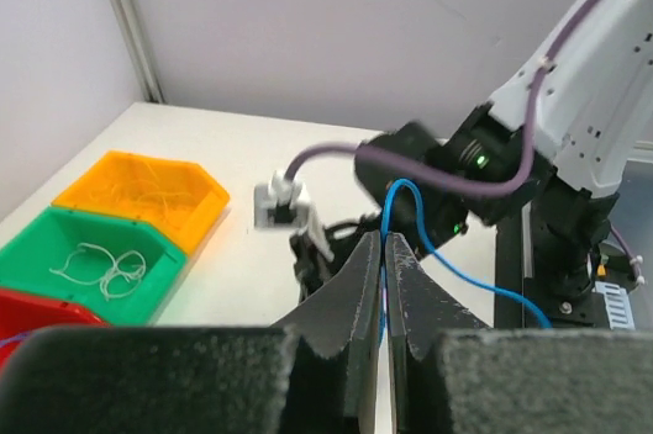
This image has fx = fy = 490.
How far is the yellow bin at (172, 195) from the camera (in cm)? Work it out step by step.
Physical span ≈ 18.5 cm
Edges: (88, 171), (217, 218)
Span in the image = sqrt((217 - 88)^2 + (218 - 171)^2) = 137 px
Distance from the camera = focal length * physical span / span in the image = 490 * 18.5 / 137 = 66.2 cm
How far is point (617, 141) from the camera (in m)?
0.486
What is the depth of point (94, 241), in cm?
60.7
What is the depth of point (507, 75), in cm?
82.3
